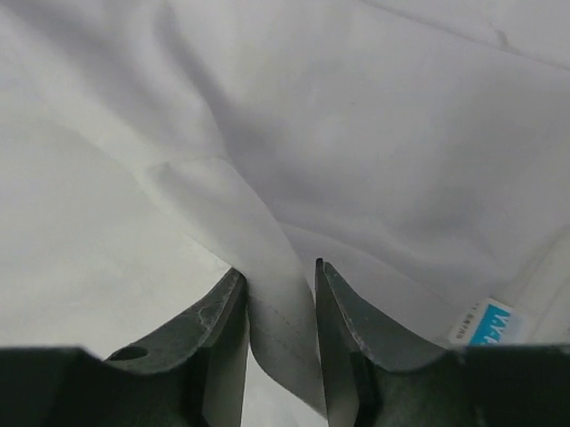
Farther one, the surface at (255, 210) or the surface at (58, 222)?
surface at (58, 222)
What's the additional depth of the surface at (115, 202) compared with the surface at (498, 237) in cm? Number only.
3.2
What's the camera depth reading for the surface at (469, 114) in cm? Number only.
17.2
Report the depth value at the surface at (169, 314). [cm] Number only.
21.0
